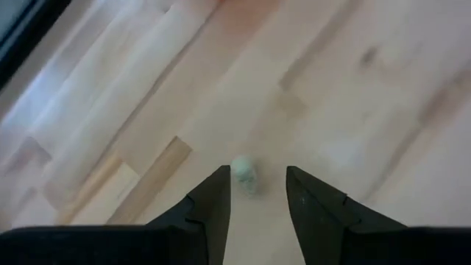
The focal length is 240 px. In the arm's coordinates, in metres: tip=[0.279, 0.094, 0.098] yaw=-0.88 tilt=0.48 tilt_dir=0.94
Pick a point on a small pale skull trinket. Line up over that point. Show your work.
Small pale skull trinket: pixel (243, 175)
Spot straight below the gripper: (264, 170)
Error right in the image: about -0.018 m
Error up in the image: about -0.005 m
Image right, in the arm's axes = (cos(yaw), sin(yaw)) = (cos(-0.88), sin(-0.88)) = (0.637, -0.771)
Image up, in the arm's axes = (-sin(yaw), cos(yaw)) = (0.771, 0.637)
Move = error right * image right + error up * image up = -0.018 * (0.637, -0.771) + (-0.005) * (0.771, 0.637) = (-0.015, 0.011) m
New position = tip + move = (0.279, 0.094) + (-0.015, 0.011) = (0.264, 0.105) m
Length of the move = sqrt((-0.015)^2 + 0.011^2) = 0.019 m
Lined up to begin with (within 0.02 m)? 0.019 < 0.02, so yes
